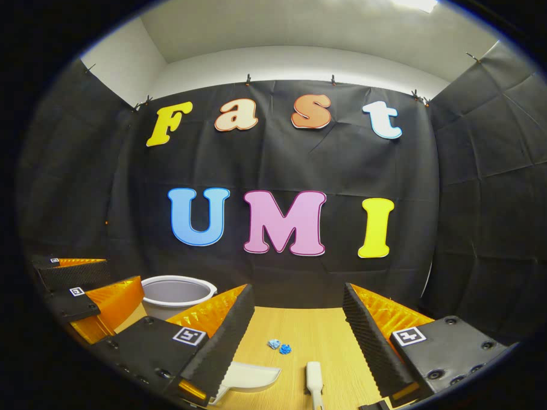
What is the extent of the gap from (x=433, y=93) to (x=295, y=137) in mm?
1419

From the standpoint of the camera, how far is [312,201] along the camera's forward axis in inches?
33.11

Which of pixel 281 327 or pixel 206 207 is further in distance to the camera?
pixel 206 207

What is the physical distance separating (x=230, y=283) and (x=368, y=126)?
1.17m

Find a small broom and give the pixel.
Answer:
(314,383)

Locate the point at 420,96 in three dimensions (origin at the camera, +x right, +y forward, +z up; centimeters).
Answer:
(110.9, 93.8, 98.2)

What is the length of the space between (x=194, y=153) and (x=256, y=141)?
1.113 feet

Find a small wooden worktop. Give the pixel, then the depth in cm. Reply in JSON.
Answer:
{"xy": [306, 328], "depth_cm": 60.1}

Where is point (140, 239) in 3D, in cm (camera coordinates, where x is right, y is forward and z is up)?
(-79.8, 92.8, -22.5)

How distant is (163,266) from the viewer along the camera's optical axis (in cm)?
91.0

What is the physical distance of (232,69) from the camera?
1064 mm

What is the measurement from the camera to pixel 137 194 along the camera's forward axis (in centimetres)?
94.6

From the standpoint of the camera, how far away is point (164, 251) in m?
0.91

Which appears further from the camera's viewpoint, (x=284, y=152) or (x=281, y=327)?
(x=284, y=152)

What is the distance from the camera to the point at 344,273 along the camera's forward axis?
0.81 m

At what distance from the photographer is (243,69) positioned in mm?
1057

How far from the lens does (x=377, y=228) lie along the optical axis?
808 mm

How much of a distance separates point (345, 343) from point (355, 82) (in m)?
1.61
